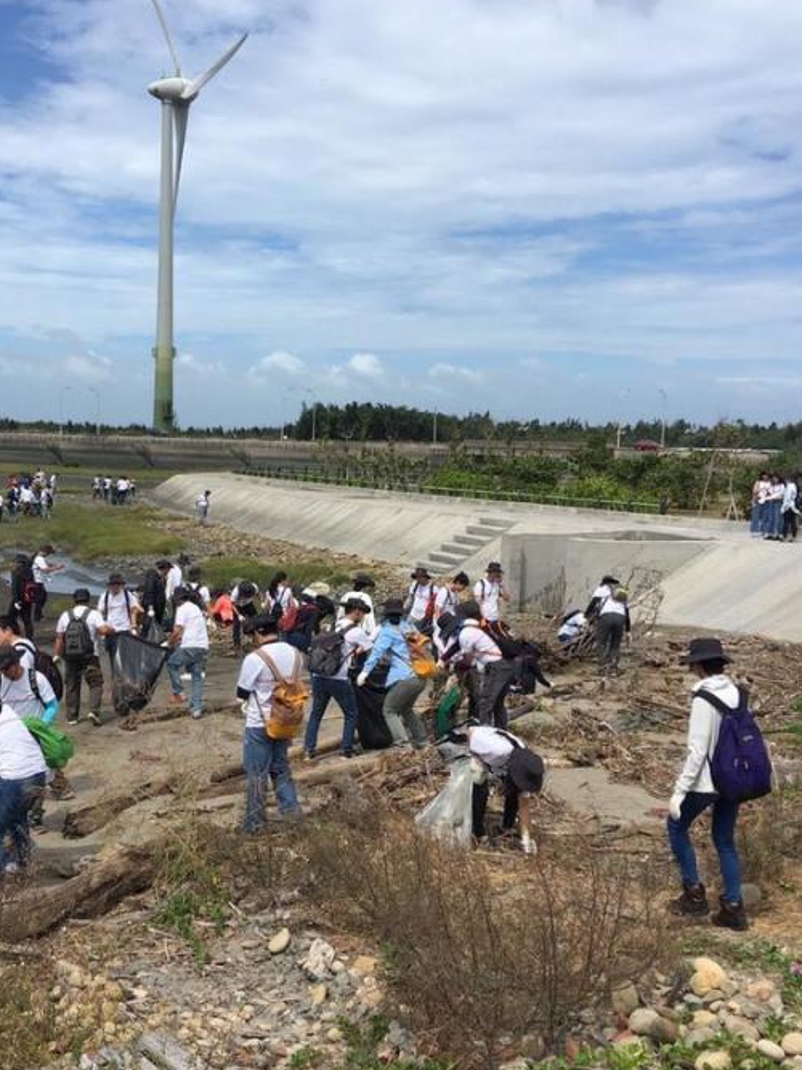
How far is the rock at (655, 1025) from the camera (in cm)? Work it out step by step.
Edge pixels: (628, 1018), (678, 1034)
Real span ≈ 24.9 cm
Span in the image = sqrt((678 - 628)^2 + (1034 - 1018)^2) = 52 px
Focal length ≈ 1140 px
Distance = focal length * real span / span in the image = 1140 * 24.9 / 52 = 545.9 cm
